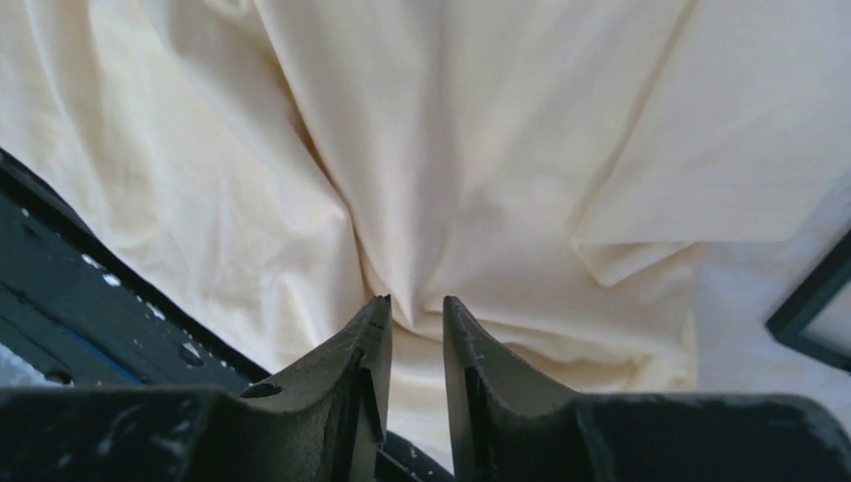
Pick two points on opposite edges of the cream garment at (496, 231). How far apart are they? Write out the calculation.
Real size ~ 31.4 cm
Endpoints: (94, 231), (792, 231)
Apparent size = 792 - 94 = 698 px
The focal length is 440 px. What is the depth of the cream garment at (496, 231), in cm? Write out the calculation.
Depth = focal length * real size / apparent size = 440 * 31.4 / 698 = 19.8 cm
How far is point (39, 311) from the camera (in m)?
0.28
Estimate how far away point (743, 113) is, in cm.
14.4
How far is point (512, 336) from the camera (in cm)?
19.8
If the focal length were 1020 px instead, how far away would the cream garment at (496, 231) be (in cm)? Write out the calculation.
Depth = focal length * real size / apparent size = 1020 * 31.4 / 698 = 45.9 cm
